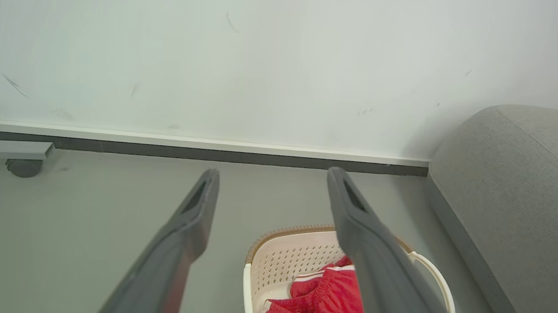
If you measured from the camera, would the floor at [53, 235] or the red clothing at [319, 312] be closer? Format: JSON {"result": "red clothing"}
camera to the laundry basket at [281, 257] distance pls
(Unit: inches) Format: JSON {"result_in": 18.9}
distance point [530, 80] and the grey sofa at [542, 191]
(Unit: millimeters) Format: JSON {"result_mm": 424}
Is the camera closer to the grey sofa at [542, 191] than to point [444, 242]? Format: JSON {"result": true}
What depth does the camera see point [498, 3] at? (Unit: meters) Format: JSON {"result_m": 0.594}
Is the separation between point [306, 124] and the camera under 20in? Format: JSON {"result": false}
